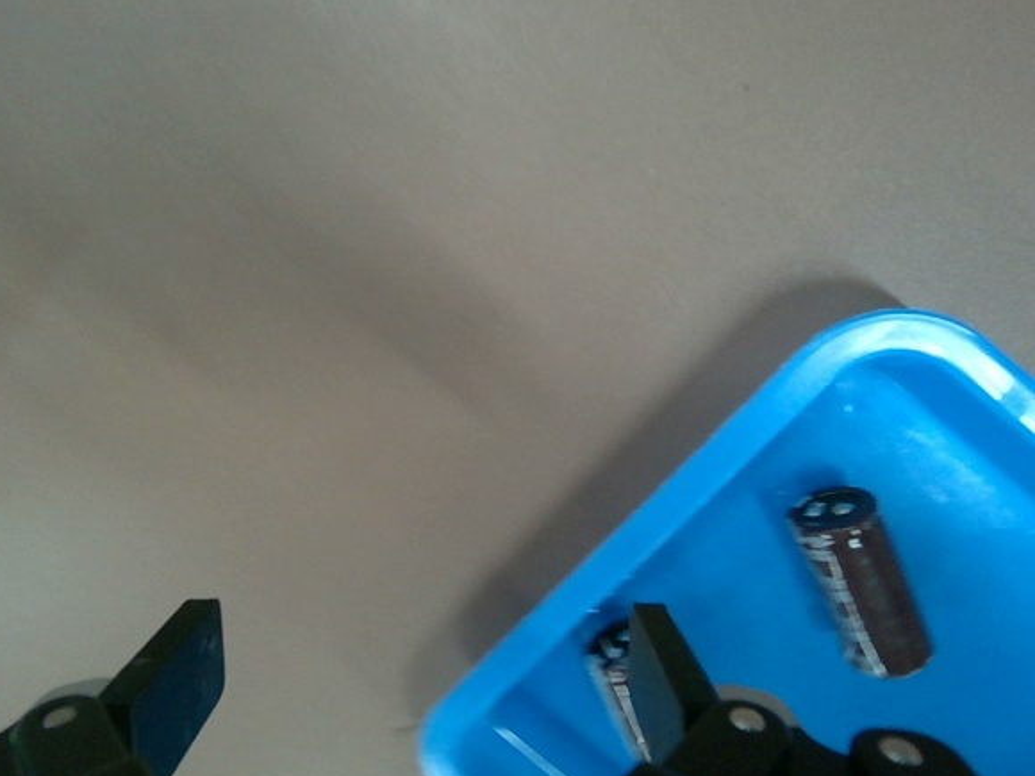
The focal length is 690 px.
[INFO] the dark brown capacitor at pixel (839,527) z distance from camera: 23.0 centimetres
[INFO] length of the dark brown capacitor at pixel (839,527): 6.8 centimetres
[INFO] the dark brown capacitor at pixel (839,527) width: 2.5 centimetres
